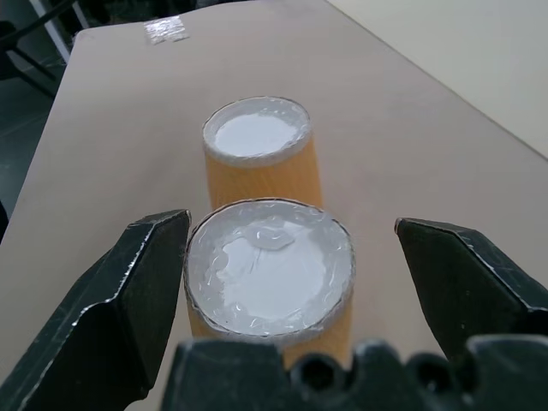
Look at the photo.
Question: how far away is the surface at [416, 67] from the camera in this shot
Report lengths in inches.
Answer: about 14.0 inches

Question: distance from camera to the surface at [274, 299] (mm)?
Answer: about 87 millimeters

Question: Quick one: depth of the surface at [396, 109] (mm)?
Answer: about 305 millimeters

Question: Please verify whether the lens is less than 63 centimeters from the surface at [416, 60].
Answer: yes

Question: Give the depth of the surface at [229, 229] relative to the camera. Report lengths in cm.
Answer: about 10.3 centimeters

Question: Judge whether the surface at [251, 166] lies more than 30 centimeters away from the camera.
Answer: no

